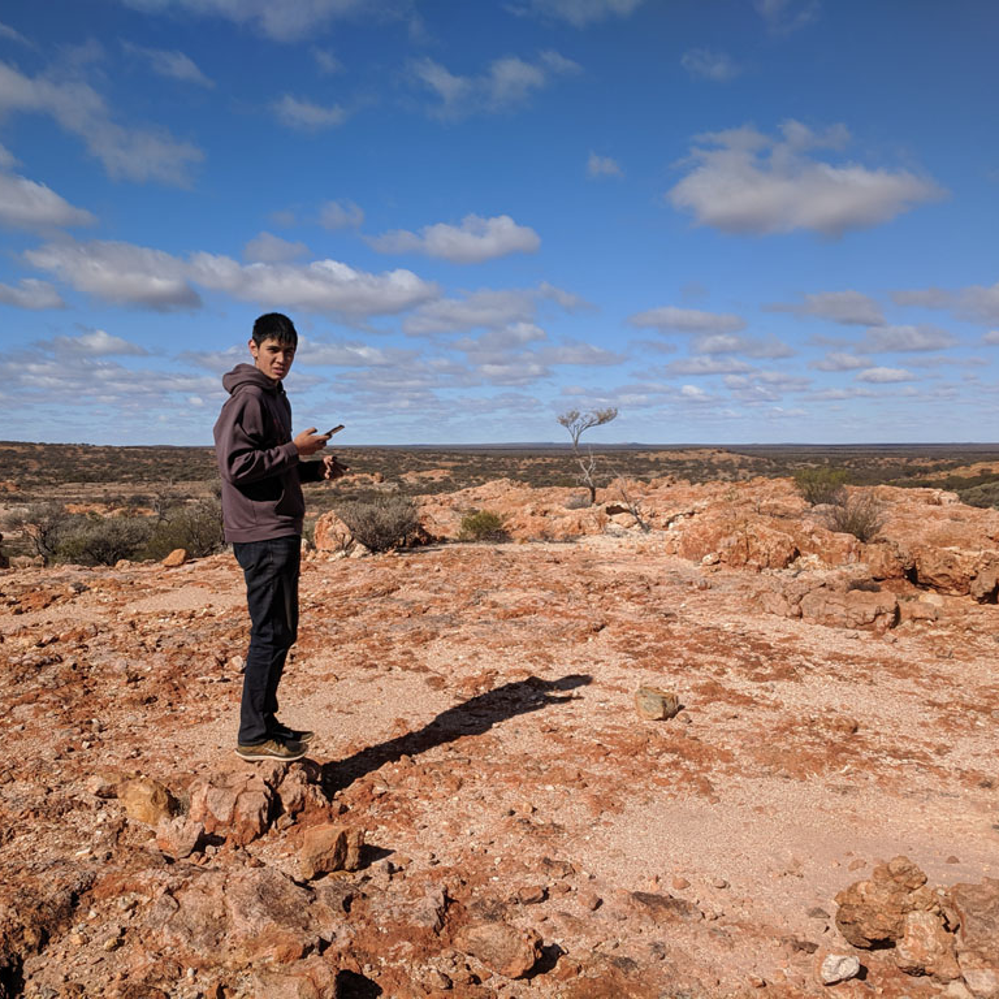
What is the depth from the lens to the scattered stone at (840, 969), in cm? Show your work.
Edge pixels: (820, 969), (861, 969)
Physical span across the view: about 12.8 cm
Apparent span = 861 - 820 = 41 px
Focal length: about 700 px
Depth = focal length * physical span / apparent span = 700 * 12.8 / 41 = 218.5 cm
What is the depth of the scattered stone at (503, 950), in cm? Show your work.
Edge pixels: (457, 936), (539, 959)
Physical span across the view: about 27.5 cm
Apparent span = sqrt((539 - 457)^2 + (959 - 936)^2) = 85 px
Depth = focal length * physical span / apparent span = 700 * 27.5 / 85 = 226.5 cm
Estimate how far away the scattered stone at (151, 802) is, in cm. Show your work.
Edge pixels: (119, 802), (176, 802)
Physical span across the view: about 24.9 cm
Apparent span = 176 - 119 = 57 px
Depth = focal length * physical span / apparent span = 700 * 24.9 / 57 = 305.8 cm
